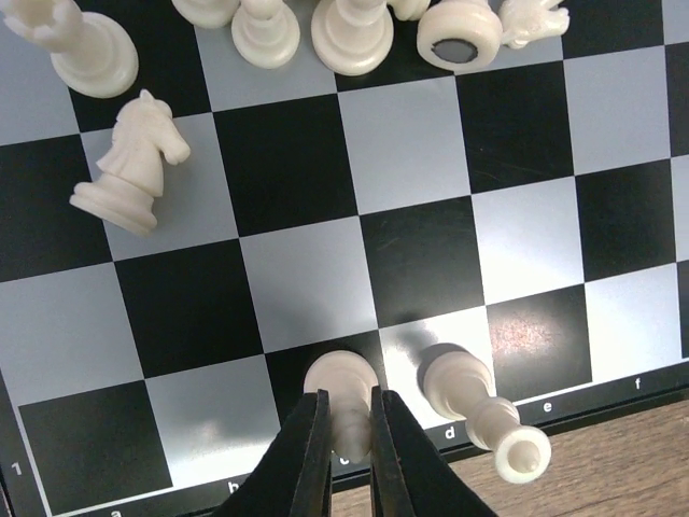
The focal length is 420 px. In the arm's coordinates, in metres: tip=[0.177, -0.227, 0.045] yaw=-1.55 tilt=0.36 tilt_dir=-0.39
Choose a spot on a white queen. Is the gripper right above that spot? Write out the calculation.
White queen: at (479, 406)
Going straight down, the gripper lands at: (351, 416)
Gap right in the picture: about 0.030 m
Gap up in the picture: about 0.000 m
Picture right, in the arm's axes = (cos(yaw), sin(yaw)) = (cos(-1.55), sin(-1.55)) = (0.021, -1.000)
Picture up, in the arm's axes = (-sin(yaw), cos(yaw)) = (1.000, 0.021)
Move = gap right * picture right + gap up * picture up = 0.030 * (0.021, -1.000) + 0.000 * (1.000, 0.021) = (0.001, -0.030) m
Goal = tip + move = (0.177, -0.227) + (0.001, -0.030) = (0.178, -0.257) m
Distance to move = sqrt(0.001^2 + (-0.030)^2) = 0.030 m
Lined up (within 0.02 m)? 0.030 >= 0.02, so no
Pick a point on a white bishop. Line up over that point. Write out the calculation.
White bishop: at (343, 379)
Going straight down, the gripper lands at: (351, 416)
Gap right in the picture: about 0.001 m
Gap up in the picture: about 0.003 m
Picture right, in the arm's axes = (cos(yaw), sin(yaw)) = (cos(-1.55), sin(-1.55)) = (0.021, -1.000)
Picture up, in the arm's axes = (-sin(yaw), cos(yaw)) = (1.000, 0.021)
Move = gap right * picture right + gap up * picture up = 0.001 * (0.021, -1.000) + 0.003 * (1.000, 0.021) = (0.003, -0.001) m
Goal = tip + move = (0.177, -0.227) + (0.003, -0.001) = (0.180, -0.228) m
Distance to move = sqrt(0.003^2 + (-0.001)^2) = 0.003 m
Lined up before moving (within 0.02 m)? 0.003 < 0.02, so yes
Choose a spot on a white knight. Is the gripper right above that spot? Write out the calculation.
White knight: at (130, 167)
Going straight down, the gripper lands at: (351, 416)
Gap right in the picture: about -0.047 m
Gap up in the picture: about 0.056 m
Picture right, in the arm's axes = (cos(yaw), sin(yaw)) = (cos(-1.55), sin(-1.55)) = (0.021, -1.000)
Picture up, in the arm's axes = (-sin(yaw), cos(yaw)) = (1.000, 0.021)
Move = gap right * picture right + gap up * picture up = -0.047 * (0.021, -1.000) + 0.056 * (1.000, 0.021) = (0.055, 0.048) m
Goal = tip + move = (0.177, -0.227) + (0.055, 0.048) = (0.232, -0.179) m
Distance to move = sqrt(0.055^2 + 0.048^2) = 0.073 m
Lined up (within 0.02 m)? 0.073 >= 0.02, so no
